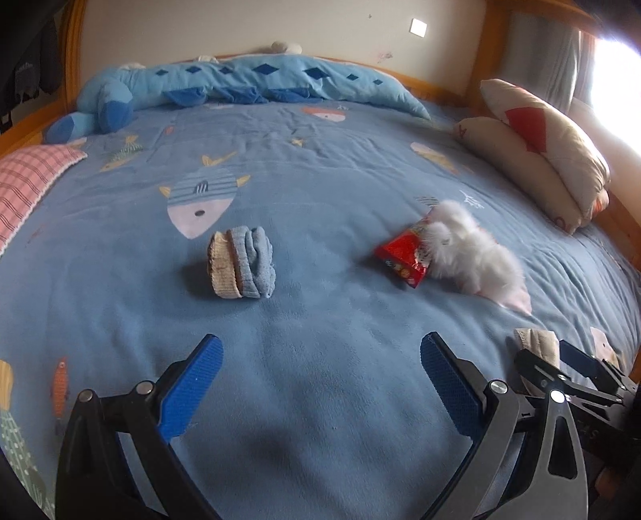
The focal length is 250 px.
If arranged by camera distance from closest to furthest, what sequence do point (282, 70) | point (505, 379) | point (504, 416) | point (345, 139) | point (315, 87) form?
point (504, 416)
point (505, 379)
point (345, 139)
point (282, 70)
point (315, 87)

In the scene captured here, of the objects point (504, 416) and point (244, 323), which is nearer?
point (504, 416)

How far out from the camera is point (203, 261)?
190 millimetres

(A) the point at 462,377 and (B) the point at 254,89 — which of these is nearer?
(A) the point at 462,377

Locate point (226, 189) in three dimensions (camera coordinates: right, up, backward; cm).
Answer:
(-11.6, 9.6, -27.5)

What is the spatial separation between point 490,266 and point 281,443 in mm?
224

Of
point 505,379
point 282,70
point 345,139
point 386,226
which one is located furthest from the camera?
point 282,70

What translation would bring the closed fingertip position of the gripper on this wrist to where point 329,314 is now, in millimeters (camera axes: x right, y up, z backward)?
(6, 1, -45)

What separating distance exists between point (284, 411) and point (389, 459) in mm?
69

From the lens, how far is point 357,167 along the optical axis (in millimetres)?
370

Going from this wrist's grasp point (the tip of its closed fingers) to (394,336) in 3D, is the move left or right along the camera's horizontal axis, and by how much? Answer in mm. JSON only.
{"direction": "right", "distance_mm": 52}

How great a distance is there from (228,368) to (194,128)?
575 millimetres

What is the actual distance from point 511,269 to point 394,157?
0.335 meters

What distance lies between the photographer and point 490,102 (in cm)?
52.9

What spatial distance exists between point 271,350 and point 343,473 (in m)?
0.089

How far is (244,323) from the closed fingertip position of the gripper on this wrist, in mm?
60

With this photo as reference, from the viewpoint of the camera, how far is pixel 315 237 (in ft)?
0.758

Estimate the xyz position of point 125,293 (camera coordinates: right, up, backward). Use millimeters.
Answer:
(-161, -21, -155)

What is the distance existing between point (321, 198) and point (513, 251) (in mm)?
283

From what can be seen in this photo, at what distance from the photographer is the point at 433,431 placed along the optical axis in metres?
0.118

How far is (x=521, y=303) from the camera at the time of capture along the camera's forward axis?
0.681ft

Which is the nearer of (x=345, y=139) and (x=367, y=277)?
(x=367, y=277)

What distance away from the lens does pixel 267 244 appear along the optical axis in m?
0.172

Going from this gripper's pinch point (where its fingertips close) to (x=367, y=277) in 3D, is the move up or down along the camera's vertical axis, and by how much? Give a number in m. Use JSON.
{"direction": "up", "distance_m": 0.026}

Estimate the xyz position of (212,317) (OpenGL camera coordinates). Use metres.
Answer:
(-0.077, -0.035, -0.159)

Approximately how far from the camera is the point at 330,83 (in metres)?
0.689

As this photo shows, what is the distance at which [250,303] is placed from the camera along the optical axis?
17.2 cm
